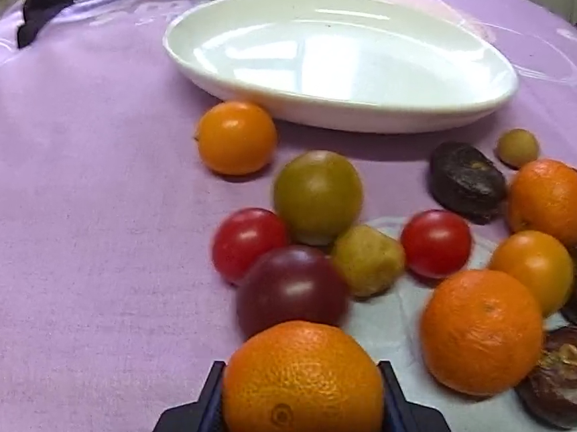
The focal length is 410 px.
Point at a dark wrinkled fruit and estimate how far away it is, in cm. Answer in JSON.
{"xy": [468, 183], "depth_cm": 18.1}
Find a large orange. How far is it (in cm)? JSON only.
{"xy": [304, 398], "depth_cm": 9.1}
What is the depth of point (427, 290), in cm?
16.4
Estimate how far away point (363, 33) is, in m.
0.32
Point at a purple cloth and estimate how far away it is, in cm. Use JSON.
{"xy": [6, 289], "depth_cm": 14.9}
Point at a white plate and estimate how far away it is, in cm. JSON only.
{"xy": [326, 59], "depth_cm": 28.2}
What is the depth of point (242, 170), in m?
0.19
